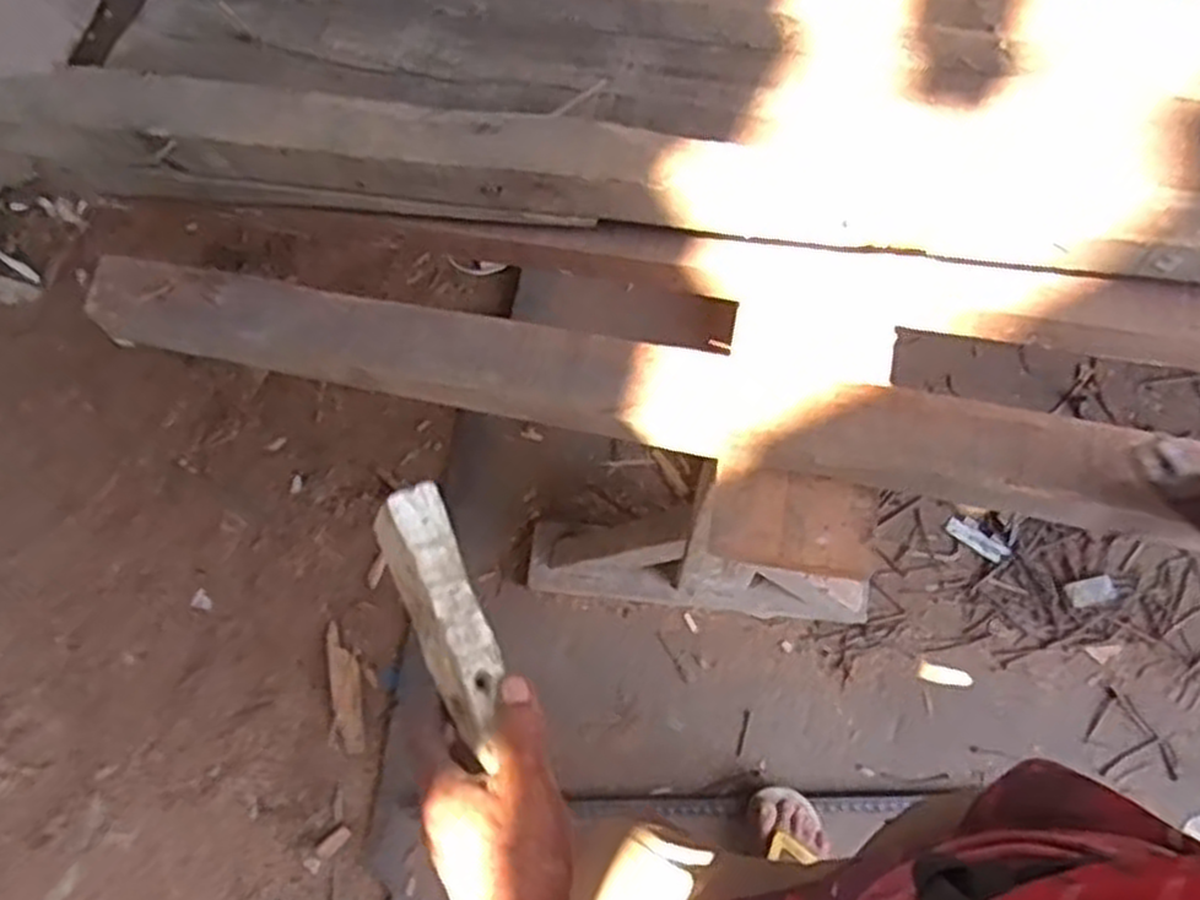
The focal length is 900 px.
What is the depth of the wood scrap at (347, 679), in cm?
133.9
